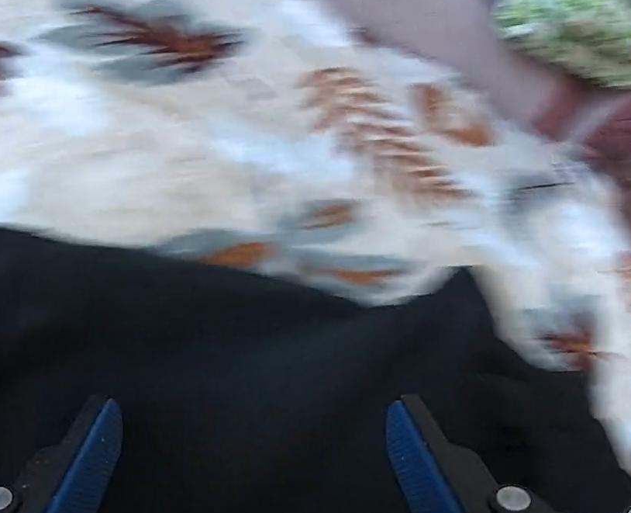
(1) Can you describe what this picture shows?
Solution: A slightly blurry close-up shows a gripper's two blue-padded fingers over a piece of black fabric lying on a cream cloth with a leaf pattern.
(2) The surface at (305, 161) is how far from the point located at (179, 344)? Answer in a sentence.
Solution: Between the point located at (179, 344) and the surface at (305, 161), the distance is 16.3 centimeters.
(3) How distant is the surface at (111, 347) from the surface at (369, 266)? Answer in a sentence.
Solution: Between the surface at (369, 266) and the surface at (111, 347), the distance is 15.7 centimeters.
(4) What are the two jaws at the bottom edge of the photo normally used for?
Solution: Gripping and picking up objects
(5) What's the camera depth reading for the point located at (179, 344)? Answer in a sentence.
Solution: In this image, the depth of the point located at (179, 344) is roughly 14.3 centimeters.
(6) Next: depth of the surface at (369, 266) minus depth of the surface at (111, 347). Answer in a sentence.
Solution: The surface at (369, 266) is farther from the camera than the surface at (111, 347) by 12.8 centimeters.
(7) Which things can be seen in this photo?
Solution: Black cloth, leaf-patterned fabric, gripper fingers, a green patch in the corner
